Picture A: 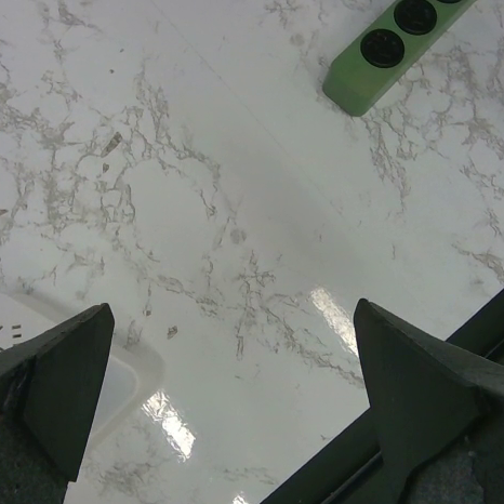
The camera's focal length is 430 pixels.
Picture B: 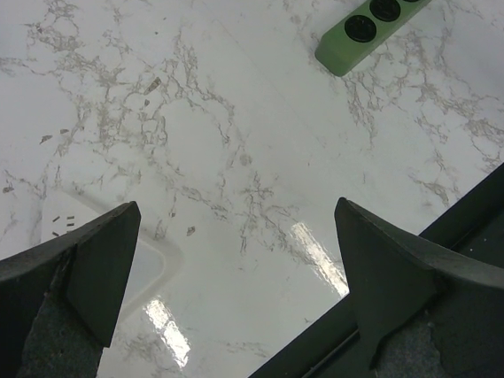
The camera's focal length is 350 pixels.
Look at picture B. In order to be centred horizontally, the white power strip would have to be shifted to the right.
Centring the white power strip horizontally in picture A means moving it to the right.
